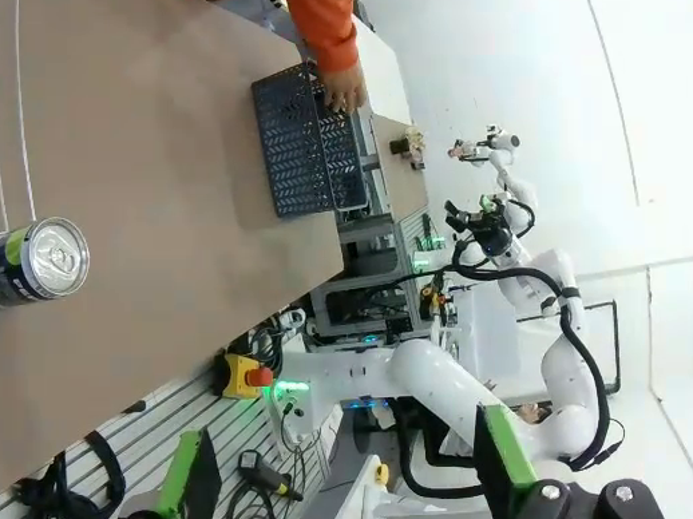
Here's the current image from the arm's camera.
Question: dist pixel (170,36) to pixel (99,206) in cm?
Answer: 33.0 centimeters

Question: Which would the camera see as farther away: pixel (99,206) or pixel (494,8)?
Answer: pixel (494,8)

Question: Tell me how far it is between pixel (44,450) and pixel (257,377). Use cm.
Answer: 51.1 centimeters

